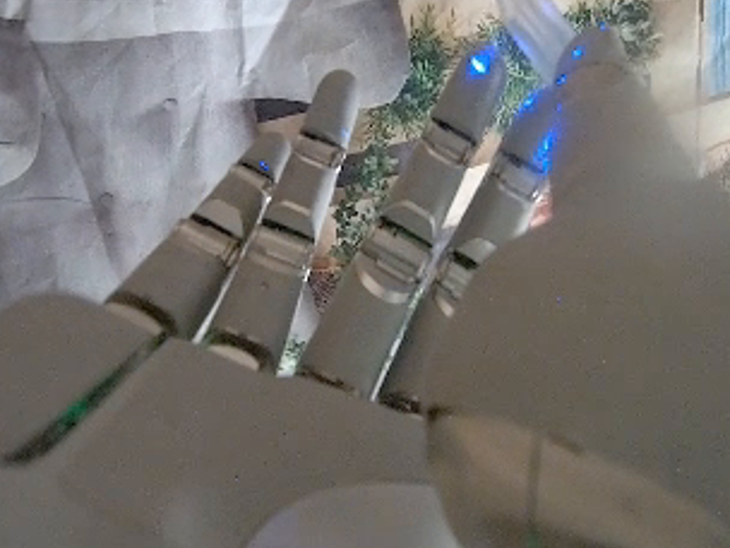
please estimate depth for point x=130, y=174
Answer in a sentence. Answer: It's 50.8 centimetres away.
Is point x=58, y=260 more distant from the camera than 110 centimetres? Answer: no
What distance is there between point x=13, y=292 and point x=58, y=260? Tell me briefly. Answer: 4.8 centimetres or so.
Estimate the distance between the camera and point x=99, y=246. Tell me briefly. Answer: About 51.6 centimetres from the camera.
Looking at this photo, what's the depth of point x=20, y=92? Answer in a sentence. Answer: The camera is 45.9 centimetres from point x=20, y=92.
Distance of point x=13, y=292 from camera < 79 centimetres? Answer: yes
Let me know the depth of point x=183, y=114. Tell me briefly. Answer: 51.2 centimetres, roughly.
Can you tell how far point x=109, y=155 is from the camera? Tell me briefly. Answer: Approximately 49.5 centimetres.
